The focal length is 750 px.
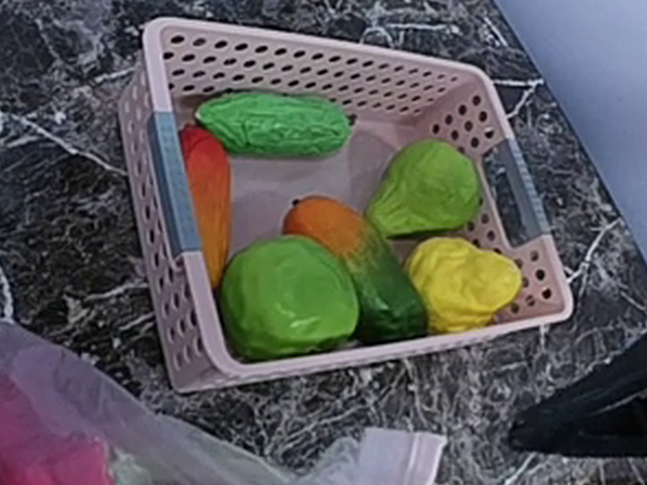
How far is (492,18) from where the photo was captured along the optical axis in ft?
2.598

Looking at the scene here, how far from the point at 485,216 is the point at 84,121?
0.303m

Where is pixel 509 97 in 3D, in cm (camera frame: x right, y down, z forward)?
(19.1, -14.8, 74.5)

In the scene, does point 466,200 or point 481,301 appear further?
point 466,200

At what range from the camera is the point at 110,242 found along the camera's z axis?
1.421 ft

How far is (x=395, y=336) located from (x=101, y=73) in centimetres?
25.7

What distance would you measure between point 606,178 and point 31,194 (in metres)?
0.664

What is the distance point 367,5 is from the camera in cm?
66.9

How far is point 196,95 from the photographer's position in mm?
489

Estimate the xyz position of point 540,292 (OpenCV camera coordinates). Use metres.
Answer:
(0.158, 0.037, 0.533)

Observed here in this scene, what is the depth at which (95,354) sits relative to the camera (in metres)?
0.401

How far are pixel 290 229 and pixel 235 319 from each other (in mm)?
83

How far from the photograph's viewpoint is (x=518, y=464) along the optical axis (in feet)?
1.800

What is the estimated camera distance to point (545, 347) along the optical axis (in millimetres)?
618

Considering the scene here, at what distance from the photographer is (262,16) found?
0.585 metres

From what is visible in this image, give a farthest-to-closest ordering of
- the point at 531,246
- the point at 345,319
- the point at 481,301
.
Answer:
the point at 531,246 → the point at 481,301 → the point at 345,319

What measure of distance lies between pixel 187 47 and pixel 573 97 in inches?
21.98

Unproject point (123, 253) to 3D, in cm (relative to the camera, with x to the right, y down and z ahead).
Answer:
(-11.8, 0.7, 43.6)

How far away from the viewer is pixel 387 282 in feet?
1.541

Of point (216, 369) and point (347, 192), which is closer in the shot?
point (216, 369)

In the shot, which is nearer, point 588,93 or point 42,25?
point 42,25

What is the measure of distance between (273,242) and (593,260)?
1.374 feet

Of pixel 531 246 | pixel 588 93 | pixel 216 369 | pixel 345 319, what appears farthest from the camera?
pixel 588 93
